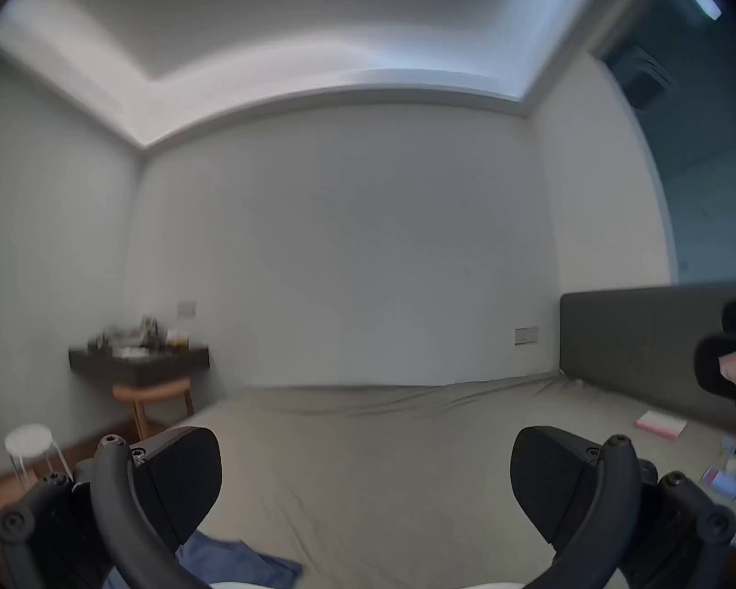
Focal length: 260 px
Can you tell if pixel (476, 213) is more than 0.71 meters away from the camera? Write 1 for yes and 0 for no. 1
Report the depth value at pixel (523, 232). That's 1.42 meters.
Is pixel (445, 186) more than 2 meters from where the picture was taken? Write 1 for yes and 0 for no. 0
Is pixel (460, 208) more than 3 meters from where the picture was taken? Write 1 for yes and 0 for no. 0
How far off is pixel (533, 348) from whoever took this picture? Depth: 1.37 meters.
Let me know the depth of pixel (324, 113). I'd say 1.50 meters.
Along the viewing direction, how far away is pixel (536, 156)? Estimated at 1.43 meters.
